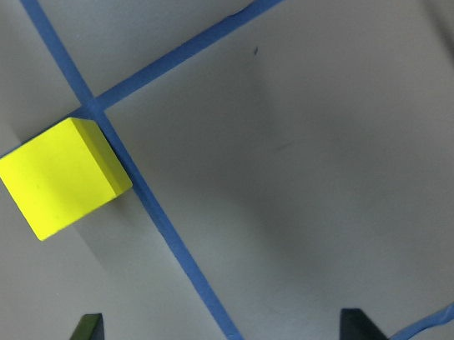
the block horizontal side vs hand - left
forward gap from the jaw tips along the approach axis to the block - 0.05 m
